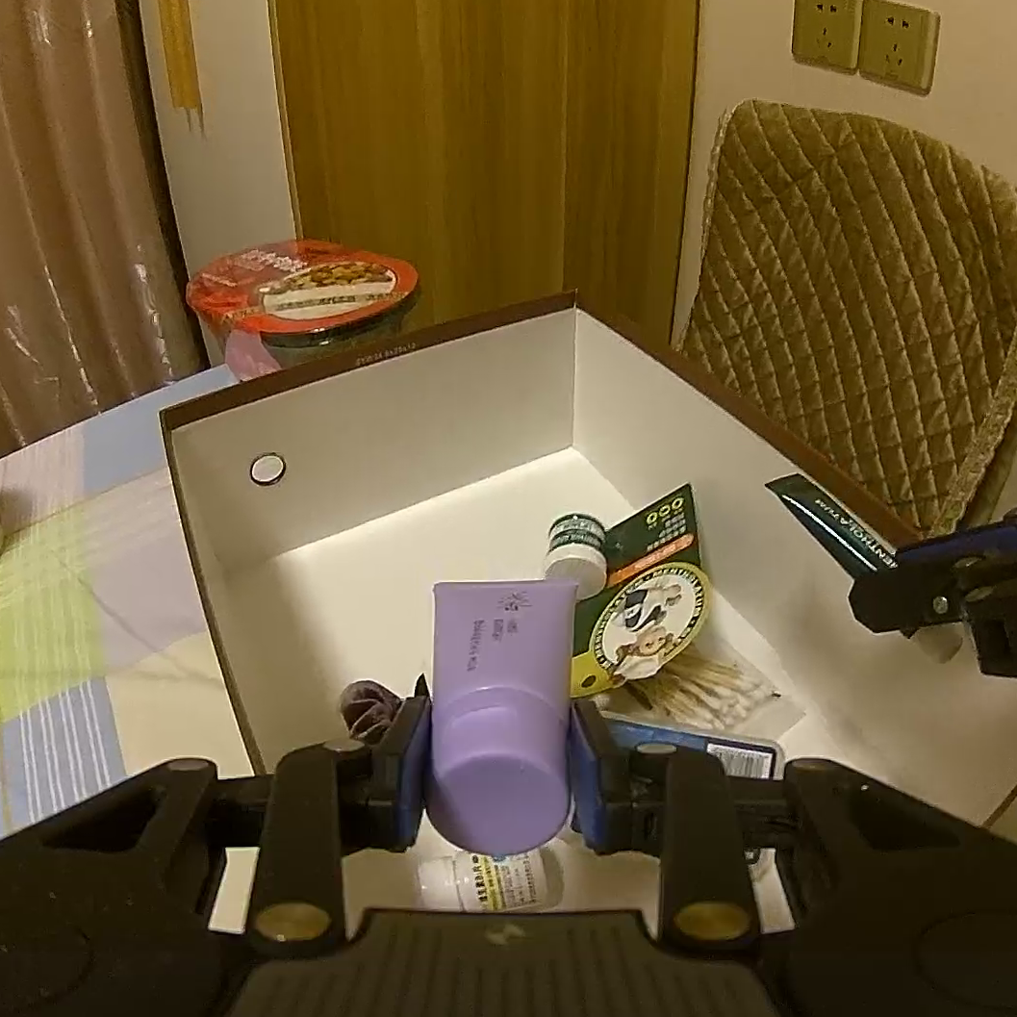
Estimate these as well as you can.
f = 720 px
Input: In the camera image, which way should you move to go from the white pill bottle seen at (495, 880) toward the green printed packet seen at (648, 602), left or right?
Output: Right
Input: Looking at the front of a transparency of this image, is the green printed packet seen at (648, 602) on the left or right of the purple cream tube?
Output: Right
